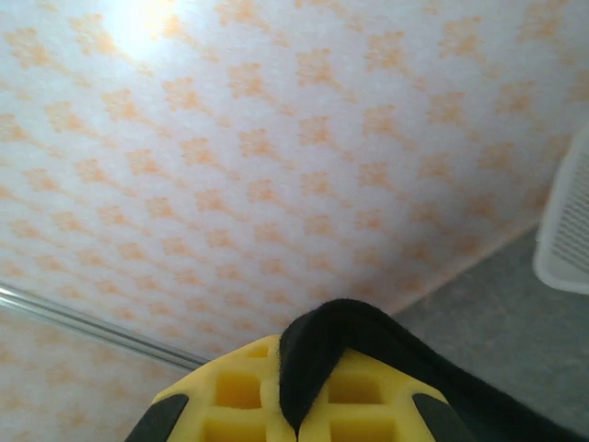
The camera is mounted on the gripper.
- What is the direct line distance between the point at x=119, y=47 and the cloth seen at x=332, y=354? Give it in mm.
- 519 mm.
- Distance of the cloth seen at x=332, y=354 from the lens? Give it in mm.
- 78 mm.
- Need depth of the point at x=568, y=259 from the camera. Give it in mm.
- 479 mm.
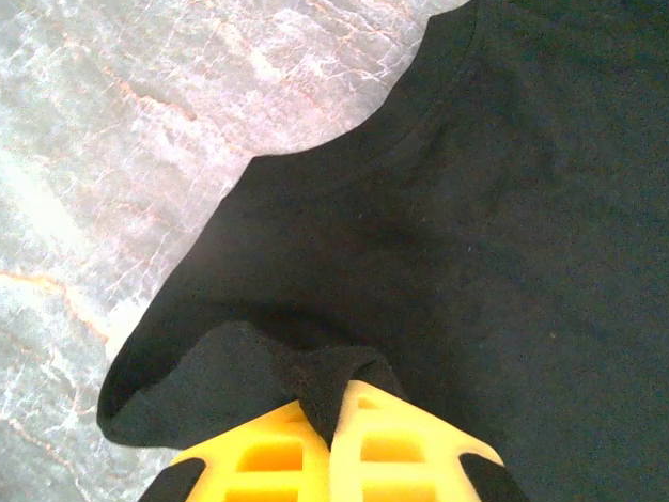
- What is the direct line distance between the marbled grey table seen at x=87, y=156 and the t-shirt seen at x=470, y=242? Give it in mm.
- 216 mm.
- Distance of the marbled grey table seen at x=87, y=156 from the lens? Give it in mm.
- 224 mm.
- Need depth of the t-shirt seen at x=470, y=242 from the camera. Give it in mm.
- 236 mm.
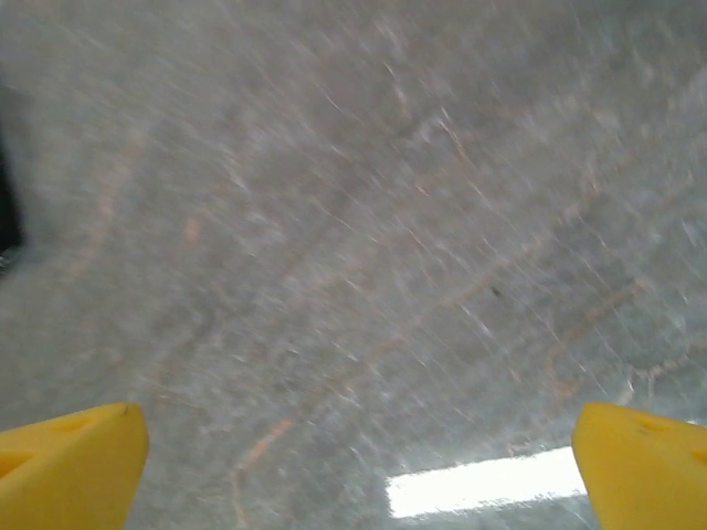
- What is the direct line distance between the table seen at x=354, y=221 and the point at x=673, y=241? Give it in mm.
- 172 mm.
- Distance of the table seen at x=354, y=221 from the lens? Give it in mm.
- 281 mm.
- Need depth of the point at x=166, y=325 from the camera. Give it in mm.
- 366 mm.
